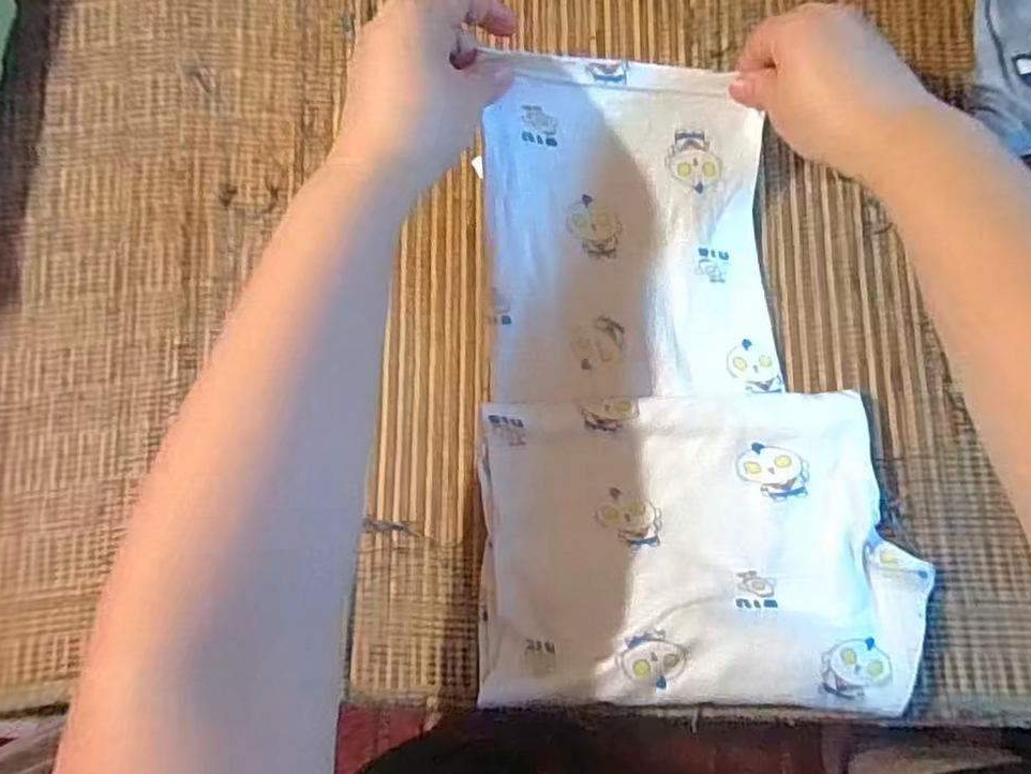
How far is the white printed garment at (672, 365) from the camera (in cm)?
38.8
